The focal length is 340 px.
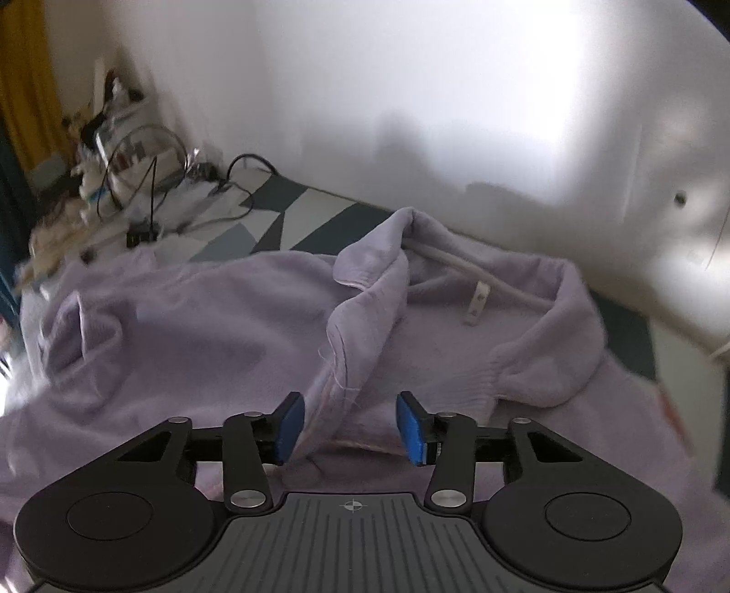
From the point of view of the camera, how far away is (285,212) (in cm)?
38.9

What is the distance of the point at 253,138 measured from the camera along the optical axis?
394 millimetres

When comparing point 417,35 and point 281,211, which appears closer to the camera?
point 417,35

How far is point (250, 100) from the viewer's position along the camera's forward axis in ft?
1.131

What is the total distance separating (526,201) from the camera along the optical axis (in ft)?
0.774

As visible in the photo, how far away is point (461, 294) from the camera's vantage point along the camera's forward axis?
229 millimetres

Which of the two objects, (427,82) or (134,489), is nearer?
(134,489)

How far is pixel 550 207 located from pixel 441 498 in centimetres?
24.9

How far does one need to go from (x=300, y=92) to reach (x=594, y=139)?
27.6cm

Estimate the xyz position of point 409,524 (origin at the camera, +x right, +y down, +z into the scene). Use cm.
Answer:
(1.1, 3.5, 5.0)

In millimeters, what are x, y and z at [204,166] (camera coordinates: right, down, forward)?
(-239, -256, 511)

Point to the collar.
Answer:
(548, 319)

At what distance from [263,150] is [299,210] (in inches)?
4.19

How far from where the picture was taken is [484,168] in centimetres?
24.3

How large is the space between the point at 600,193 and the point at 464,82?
128 mm

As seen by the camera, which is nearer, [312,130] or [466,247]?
[466,247]

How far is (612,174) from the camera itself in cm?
17.0

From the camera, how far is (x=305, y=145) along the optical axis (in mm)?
352
